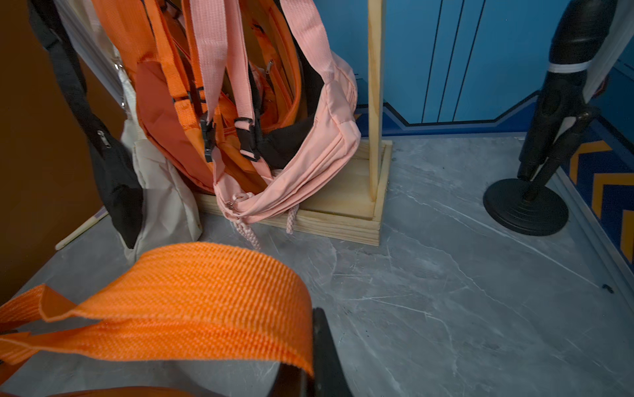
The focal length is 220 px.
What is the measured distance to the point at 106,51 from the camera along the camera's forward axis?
1.383ft

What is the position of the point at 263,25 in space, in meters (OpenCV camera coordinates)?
(-0.096, -0.318, 0.450)

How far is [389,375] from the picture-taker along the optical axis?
295 millimetres

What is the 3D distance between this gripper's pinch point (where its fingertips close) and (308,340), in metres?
0.02

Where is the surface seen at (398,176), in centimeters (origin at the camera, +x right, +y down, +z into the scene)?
(20.2, -3.8, 50.9)

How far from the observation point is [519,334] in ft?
0.96

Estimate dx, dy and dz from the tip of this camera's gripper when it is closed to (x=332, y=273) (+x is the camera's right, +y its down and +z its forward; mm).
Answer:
(39, 81, 302)

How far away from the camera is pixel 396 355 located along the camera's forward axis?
12.07 inches

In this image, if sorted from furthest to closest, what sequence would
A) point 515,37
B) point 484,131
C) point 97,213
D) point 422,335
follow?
point 97,213 > point 484,131 > point 515,37 > point 422,335

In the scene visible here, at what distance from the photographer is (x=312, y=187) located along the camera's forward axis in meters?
0.35

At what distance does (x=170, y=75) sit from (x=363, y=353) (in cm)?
46.8

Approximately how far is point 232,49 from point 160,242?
349 mm

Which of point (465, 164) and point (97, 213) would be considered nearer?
point (465, 164)

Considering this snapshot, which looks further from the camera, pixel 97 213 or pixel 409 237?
pixel 97 213

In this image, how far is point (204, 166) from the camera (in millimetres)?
472

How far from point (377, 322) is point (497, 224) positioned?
0.883 feet

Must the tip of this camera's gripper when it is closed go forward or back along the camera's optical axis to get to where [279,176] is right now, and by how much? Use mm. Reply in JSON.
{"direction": "forward", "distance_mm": 236}

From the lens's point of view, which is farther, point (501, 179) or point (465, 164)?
point (465, 164)

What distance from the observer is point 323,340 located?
0.07m

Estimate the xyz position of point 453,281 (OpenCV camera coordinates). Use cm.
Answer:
(22.6, 12.7, 35.0)

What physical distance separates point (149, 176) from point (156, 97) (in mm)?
135

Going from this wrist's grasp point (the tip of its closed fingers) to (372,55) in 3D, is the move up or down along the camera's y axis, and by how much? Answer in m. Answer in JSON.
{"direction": "up", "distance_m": 0.220}

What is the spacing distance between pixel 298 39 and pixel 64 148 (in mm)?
744

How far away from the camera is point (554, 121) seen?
306 millimetres

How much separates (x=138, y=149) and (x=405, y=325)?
21.77 inches

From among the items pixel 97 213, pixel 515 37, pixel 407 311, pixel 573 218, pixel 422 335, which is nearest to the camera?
pixel 422 335

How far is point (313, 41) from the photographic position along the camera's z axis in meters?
0.28
